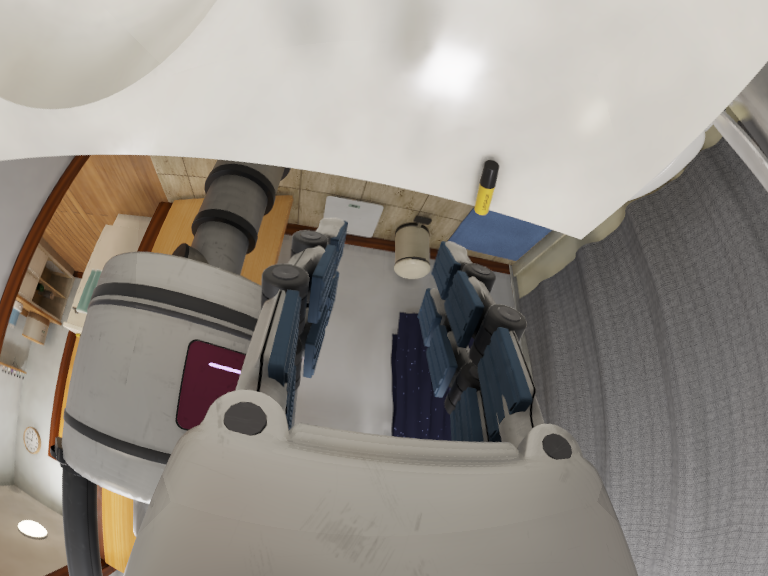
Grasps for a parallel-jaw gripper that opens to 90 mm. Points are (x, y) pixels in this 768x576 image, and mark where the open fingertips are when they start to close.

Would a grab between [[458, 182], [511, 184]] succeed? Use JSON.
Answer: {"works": true}

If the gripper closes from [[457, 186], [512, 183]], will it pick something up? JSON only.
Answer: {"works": true}

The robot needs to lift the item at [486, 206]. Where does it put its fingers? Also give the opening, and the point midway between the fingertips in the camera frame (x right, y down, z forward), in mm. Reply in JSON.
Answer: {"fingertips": [[466, 184], [502, 186]], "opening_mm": 37, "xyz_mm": [100, -102, 292]}

